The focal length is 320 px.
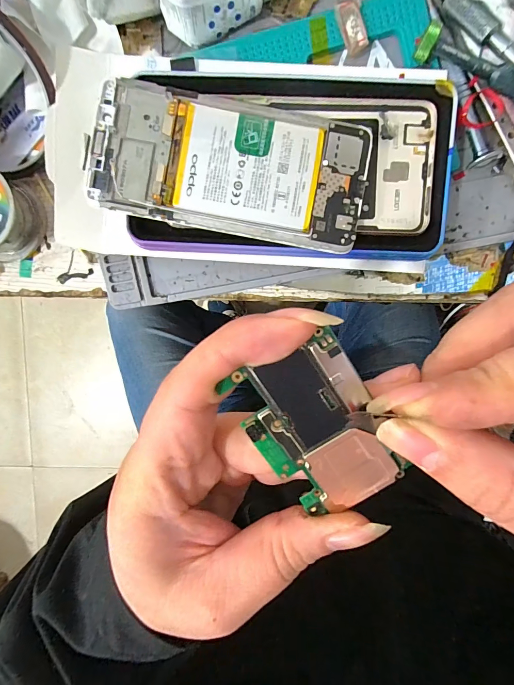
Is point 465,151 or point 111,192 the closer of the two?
point 111,192

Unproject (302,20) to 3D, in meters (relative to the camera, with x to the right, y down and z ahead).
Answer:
(0.028, -0.197, 0.198)

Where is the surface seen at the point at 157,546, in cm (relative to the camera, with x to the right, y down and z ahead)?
(-3.3, 6.8, 10.7)

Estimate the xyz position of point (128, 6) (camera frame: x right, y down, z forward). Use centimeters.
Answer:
(-7.6, -19.7, 19.0)

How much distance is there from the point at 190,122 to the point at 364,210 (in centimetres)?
11.2

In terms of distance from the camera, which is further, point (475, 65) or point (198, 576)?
point (475, 65)

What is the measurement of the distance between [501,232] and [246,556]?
238 millimetres

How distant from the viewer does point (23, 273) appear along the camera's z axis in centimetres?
22.9

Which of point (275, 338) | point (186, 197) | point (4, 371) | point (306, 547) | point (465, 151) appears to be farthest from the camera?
point (4, 371)

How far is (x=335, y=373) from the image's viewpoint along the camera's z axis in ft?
0.329

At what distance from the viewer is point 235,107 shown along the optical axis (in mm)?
183

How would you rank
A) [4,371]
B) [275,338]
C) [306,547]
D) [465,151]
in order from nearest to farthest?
[275,338]
[306,547]
[465,151]
[4,371]

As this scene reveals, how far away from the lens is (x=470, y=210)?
0.210 metres

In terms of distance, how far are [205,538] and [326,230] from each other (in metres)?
0.162

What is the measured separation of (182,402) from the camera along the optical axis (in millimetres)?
96

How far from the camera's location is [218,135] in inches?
7.15

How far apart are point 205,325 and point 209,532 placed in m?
0.539

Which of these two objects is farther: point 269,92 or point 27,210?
point 27,210

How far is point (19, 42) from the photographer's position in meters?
0.180

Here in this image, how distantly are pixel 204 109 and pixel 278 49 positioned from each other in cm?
6.9

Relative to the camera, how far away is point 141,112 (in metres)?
0.184

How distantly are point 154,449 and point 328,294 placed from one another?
0.161m

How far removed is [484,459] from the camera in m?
0.086
